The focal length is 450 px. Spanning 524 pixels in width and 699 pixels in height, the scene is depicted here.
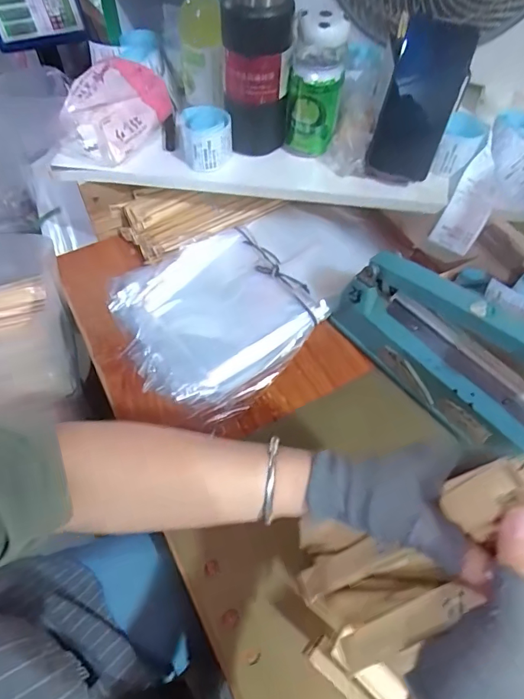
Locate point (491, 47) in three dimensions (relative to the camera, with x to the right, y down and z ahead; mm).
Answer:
(310, -407, 605)

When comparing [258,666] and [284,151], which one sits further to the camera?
[284,151]

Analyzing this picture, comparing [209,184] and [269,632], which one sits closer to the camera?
[269,632]

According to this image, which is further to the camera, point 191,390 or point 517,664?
point 191,390

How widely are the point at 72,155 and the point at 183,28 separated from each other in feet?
0.72

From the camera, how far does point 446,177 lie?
58.1 cm

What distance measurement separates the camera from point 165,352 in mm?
566

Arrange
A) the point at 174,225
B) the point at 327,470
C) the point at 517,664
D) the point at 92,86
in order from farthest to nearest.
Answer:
the point at 174,225, the point at 92,86, the point at 327,470, the point at 517,664

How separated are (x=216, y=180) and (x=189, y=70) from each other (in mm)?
142

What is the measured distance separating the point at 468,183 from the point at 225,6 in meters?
0.35

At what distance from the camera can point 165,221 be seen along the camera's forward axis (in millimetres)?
648

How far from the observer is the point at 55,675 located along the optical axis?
24.1cm

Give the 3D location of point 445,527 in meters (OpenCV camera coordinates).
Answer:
(0.106, 0.103, 0.264)

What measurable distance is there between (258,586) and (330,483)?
0.20 meters

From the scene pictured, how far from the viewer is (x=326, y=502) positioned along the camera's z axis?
308mm

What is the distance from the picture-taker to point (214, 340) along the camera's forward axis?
572mm

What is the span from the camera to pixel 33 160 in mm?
1142

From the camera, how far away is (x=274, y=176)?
0.59 metres

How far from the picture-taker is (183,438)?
0.33 meters

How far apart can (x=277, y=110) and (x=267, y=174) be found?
0.249 feet

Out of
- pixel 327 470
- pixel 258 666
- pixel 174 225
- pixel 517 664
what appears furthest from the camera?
pixel 174 225

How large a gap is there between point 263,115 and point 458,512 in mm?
498

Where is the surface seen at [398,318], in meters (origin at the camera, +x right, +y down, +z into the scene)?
(0.162, -0.037, 0.534)
